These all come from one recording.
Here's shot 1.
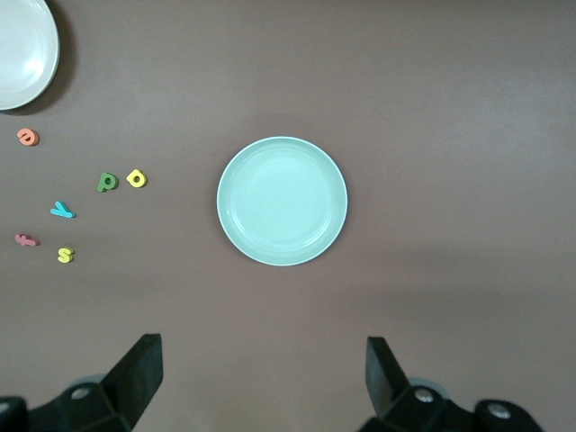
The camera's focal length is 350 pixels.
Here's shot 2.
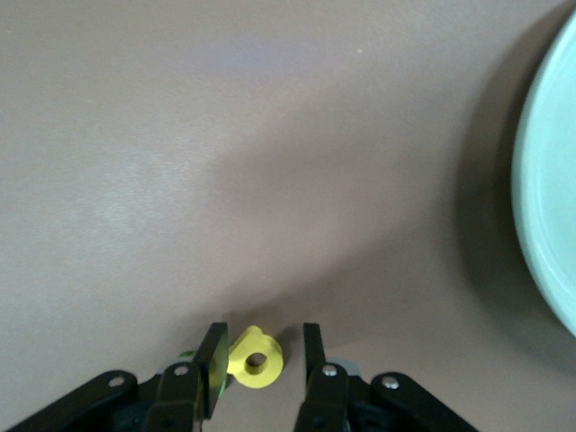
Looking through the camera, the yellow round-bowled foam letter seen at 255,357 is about 0.166 m away.
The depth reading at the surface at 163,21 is 0.148 m.
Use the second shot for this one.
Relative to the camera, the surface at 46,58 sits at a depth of 0.149 m.
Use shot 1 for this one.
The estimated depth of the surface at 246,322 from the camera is 0.589 m.
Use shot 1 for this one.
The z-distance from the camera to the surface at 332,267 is 0.571 m.
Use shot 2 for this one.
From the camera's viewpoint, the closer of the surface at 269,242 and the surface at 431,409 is the surface at 431,409.
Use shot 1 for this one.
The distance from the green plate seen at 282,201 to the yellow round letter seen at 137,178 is 0.234 m.
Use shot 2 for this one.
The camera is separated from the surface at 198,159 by 0.156 m.
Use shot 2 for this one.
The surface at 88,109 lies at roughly 0.152 m from the camera.
